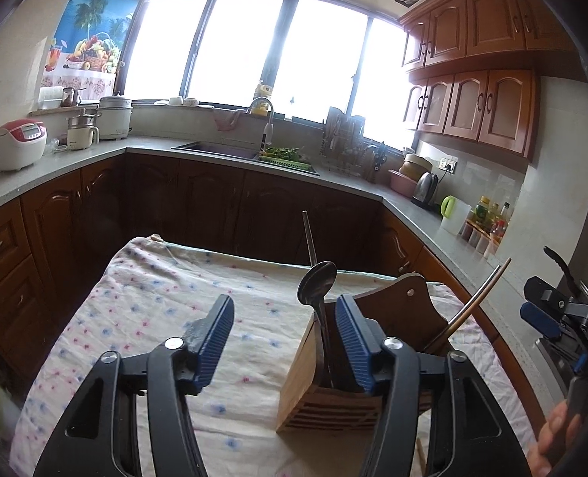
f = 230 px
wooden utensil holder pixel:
(317,404)
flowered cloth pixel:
(161,313)
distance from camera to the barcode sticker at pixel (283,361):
No barcode sticker visible.
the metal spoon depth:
6.0in.
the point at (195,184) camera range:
43.0in.
